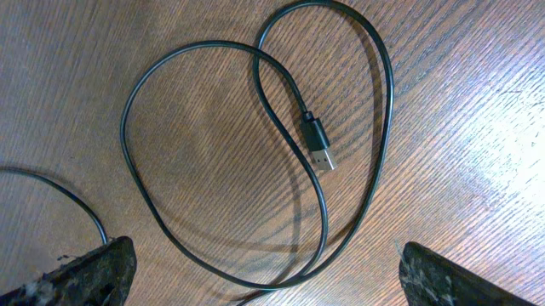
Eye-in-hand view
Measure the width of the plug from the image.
13 mm
